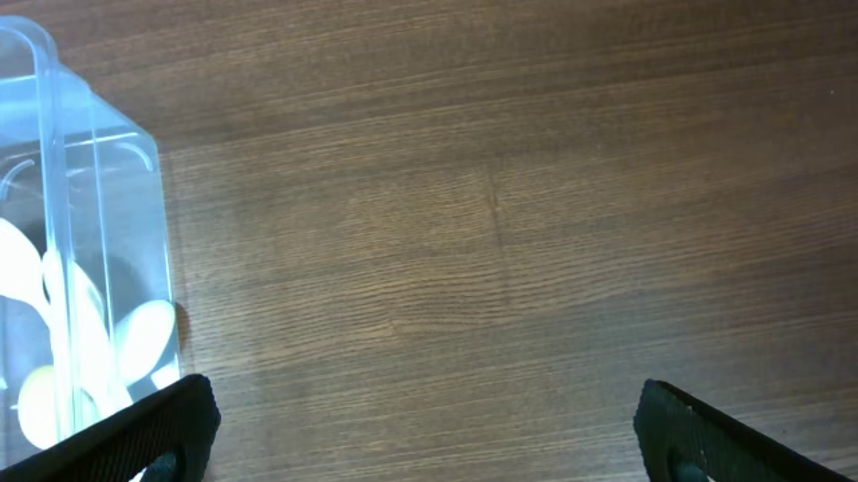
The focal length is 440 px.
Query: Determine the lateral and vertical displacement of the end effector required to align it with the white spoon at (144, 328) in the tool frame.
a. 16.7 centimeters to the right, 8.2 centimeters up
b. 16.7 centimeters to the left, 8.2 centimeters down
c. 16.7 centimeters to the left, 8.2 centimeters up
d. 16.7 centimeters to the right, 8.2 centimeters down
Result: b. 16.7 centimeters to the left, 8.2 centimeters down
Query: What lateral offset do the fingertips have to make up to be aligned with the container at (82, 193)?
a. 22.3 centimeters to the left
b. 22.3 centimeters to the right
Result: a. 22.3 centimeters to the left
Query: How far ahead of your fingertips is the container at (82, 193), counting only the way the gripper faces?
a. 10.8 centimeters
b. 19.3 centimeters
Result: b. 19.3 centimeters
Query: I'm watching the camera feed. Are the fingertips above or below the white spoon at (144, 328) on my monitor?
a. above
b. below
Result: b. below
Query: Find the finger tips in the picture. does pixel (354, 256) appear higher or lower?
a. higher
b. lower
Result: a. higher
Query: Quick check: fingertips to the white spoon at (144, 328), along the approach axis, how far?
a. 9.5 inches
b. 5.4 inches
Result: b. 5.4 inches
